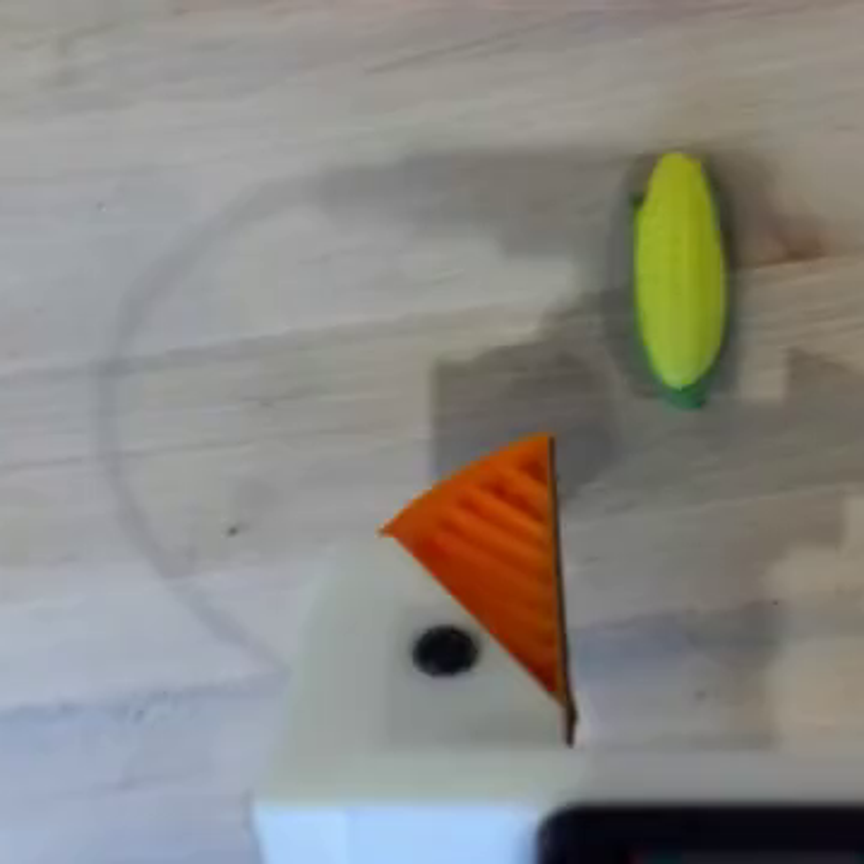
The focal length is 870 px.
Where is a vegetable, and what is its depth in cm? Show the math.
Pixel: (680, 272)
Endpoints: (681, 154), (681, 406)
Apparent size = 406 - 154 = 252 px
Actual size ≈ 9.1 cm
Distance from the camera = focal length · actual size / apparent size = 870 · 9.1 / 252 = 31.4 cm
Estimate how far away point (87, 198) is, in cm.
32.9
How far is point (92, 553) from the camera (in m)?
0.354
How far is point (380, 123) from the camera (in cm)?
32.8
